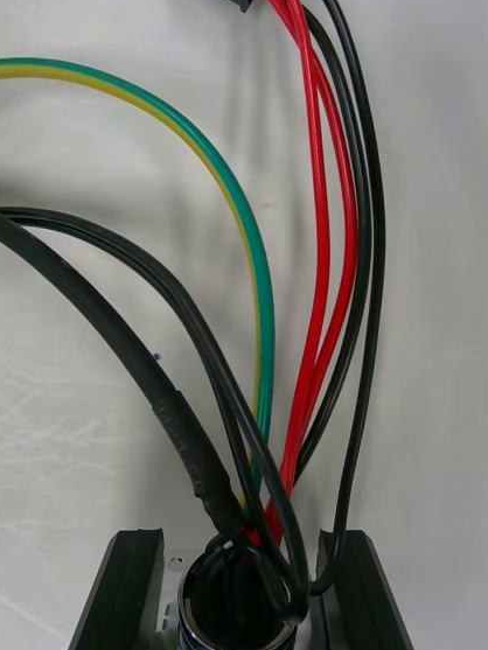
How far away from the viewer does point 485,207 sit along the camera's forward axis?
9.8 centimetres

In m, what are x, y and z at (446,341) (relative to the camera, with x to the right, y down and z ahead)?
(0.045, 0.004, 0.100)

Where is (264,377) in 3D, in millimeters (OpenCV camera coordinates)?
(4, 11, 95)

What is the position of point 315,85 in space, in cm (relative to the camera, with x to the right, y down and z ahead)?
(1.4, -4.6, 8.9)

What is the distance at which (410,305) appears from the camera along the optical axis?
10.0 centimetres

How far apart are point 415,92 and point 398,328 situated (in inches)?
1.98

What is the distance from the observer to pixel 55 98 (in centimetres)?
9.9

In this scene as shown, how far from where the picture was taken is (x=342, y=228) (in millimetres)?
102

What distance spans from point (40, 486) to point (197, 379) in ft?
0.141

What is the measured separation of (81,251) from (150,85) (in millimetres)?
39

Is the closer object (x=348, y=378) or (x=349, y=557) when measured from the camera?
(x=349, y=557)

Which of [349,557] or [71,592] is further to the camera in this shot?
[71,592]

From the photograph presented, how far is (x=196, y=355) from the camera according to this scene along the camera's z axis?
10.5 centimetres

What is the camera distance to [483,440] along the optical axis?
10.0 cm

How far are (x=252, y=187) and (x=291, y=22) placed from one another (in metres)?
0.031

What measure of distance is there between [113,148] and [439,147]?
0.230ft

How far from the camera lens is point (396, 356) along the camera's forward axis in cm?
10.1

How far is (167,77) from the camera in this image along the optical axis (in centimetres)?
9.9

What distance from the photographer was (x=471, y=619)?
0.334 feet
